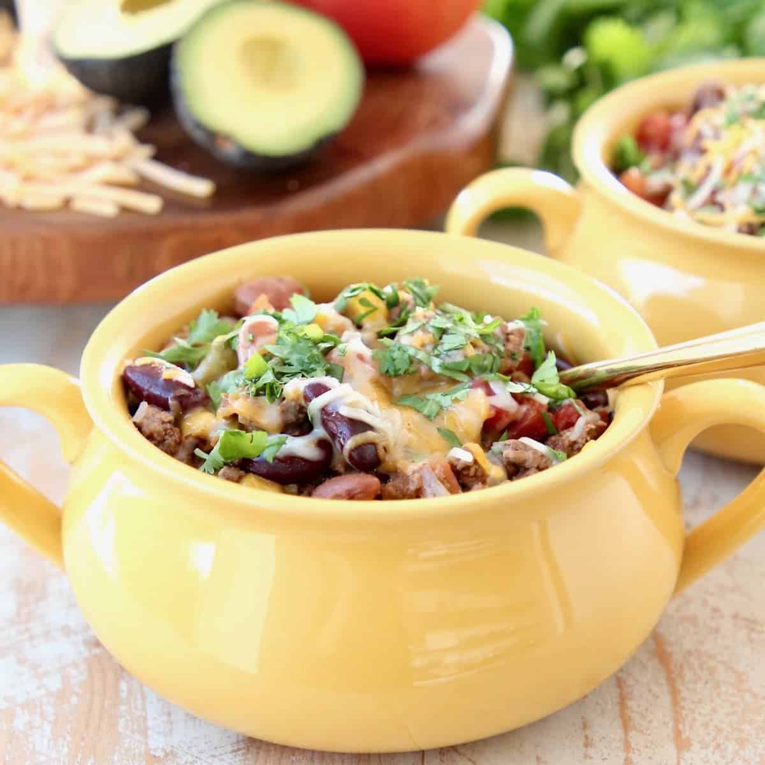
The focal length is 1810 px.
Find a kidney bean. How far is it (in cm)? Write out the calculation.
Position in the image: (290, 466)
Edge pixels: (242, 470), (330, 462)
Apparent size = √((330 - 242)² + (470 - 462)²) = 88 px
Actual size ≈ 1.8 cm
Distance from the camera = focal length × actual size / apparent size = 1810 × 1.8 / 88 = 37.0 cm
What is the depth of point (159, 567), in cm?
36.0
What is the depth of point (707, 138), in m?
0.505
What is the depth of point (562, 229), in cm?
49.2
